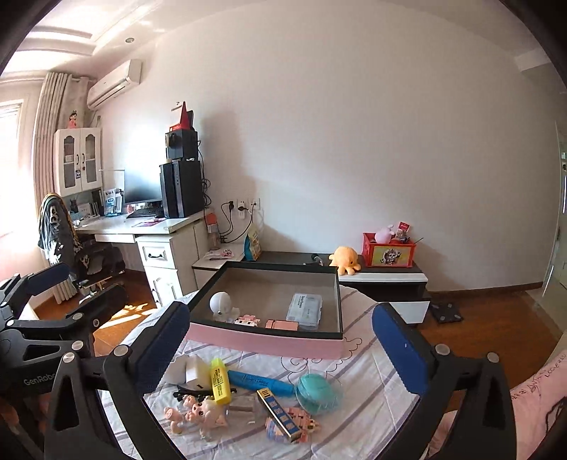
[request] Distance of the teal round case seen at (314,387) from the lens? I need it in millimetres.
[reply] Estimated at 236 millimetres.
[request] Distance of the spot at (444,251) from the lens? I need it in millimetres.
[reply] Estimated at 1373 millimetres.
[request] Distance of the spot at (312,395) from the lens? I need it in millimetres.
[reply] Estimated at 226 millimetres.
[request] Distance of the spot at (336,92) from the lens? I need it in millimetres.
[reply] Estimated at 1204 millimetres.
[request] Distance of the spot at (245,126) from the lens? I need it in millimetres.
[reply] Estimated at 1389 millimetres.
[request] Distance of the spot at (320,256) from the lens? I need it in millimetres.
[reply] Estimated at 1445 millimetres.
